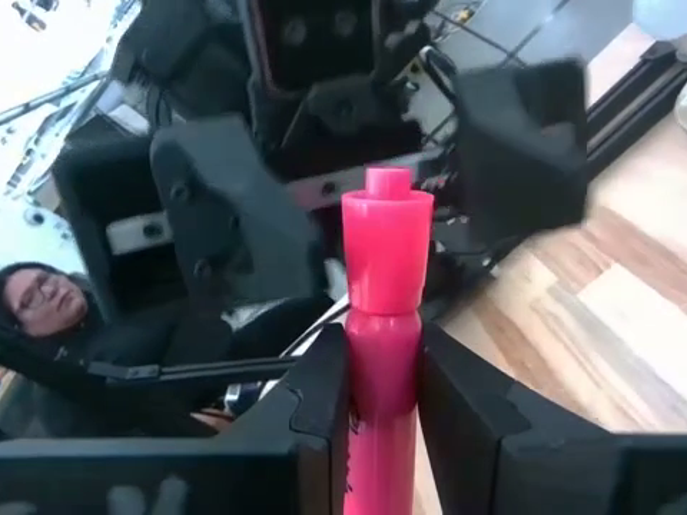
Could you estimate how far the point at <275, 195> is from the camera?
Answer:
The camera is 107 mm from the point at <275, 195>.
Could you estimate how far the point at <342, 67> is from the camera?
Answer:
The camera is 171 mm from the point at <342, 67>.
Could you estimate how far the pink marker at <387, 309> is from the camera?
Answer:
The camera is 89 mm from the pink marker at <387, 309>.
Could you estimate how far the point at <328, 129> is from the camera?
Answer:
The camera is 169 mm from the point at <328, 129>.
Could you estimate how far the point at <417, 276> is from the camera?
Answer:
The camera is 90 mm from the point at <417, 276>.
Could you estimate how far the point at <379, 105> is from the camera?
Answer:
The camera is 174 mm from the point at <379, 105>.
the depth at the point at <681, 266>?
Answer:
Its depth is about 366 mm.
